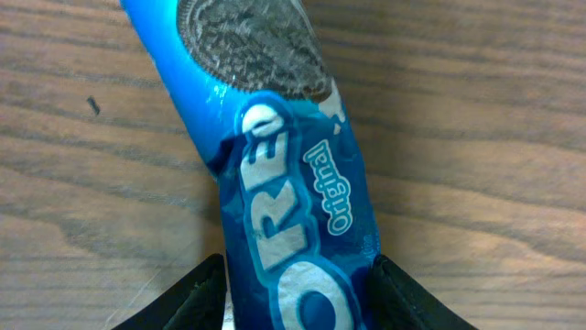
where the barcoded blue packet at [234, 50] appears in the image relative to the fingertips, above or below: Above.
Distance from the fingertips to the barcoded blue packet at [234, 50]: 67 mm.
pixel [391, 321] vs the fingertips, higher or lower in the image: Lower.
